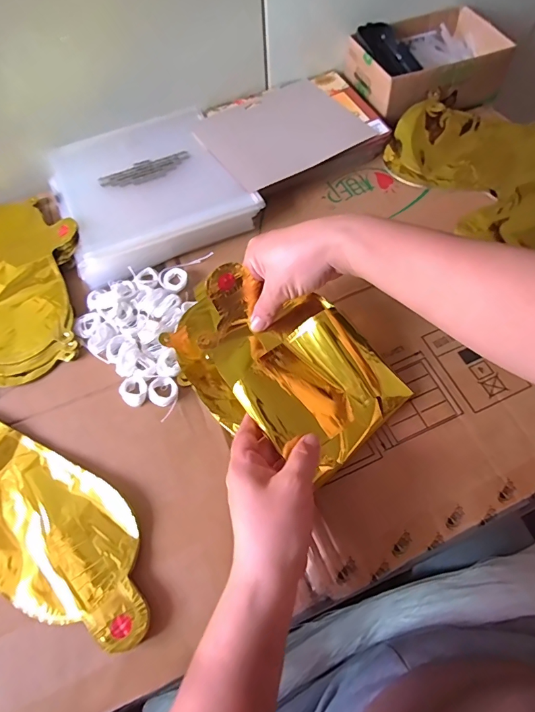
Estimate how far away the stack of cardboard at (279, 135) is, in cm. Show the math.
Edge pixels: (215, 159), (361, 98)
Actual span ≈ 21.2 cm
Apparent span = √((361 − 215)² + (159 − 98)²) = 158 px
Focal length ≈ 420 px
Depth = focal length × actual span ÷ apparent span = 420 × 21.2 ÷ 158 = 56.4 cm
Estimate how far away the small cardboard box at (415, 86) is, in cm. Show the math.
Edge pixels: (351, 84), (515, 43)
Actual span ≈ 23.3 cm
Apparent span = √((515 − 351)² + (84 − 43)²) = 169 px
Depth = focal length × actual span ÷ apparent span = 420 × 23.3 ÷ 169 = 57.9 cm
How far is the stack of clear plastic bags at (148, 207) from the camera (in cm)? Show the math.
Edge pixels: (77, 265), (261, 196)
Actual span ≈ 24.2 cm
Apparent span = √((261 − 77)² + (265 − 196)²) = 197 px
Depth = focal length × actual span ÷ apparent span = 420 × 24.2 ÷ 197 = 51.6 cm
